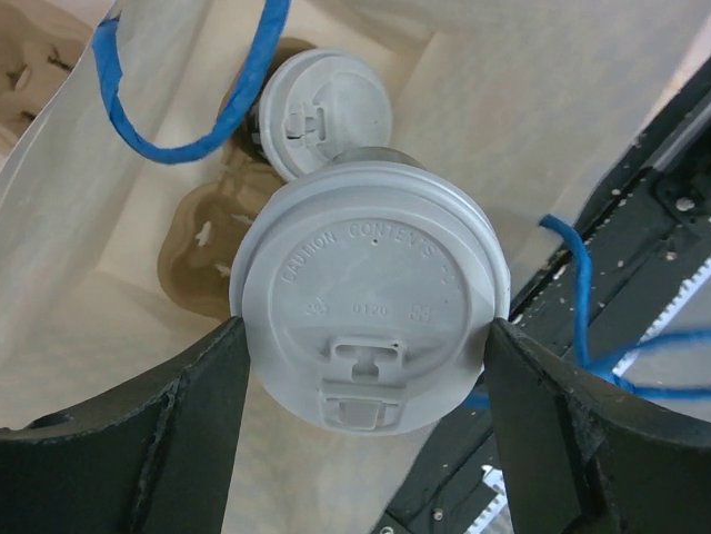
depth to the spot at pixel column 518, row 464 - 10.8 cm
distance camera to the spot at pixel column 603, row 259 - 47.4 cm
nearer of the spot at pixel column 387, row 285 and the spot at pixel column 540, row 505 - the spot at pixel column 540, row 505
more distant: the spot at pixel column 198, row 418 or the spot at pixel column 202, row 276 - the spot at pixel column 202, row 276
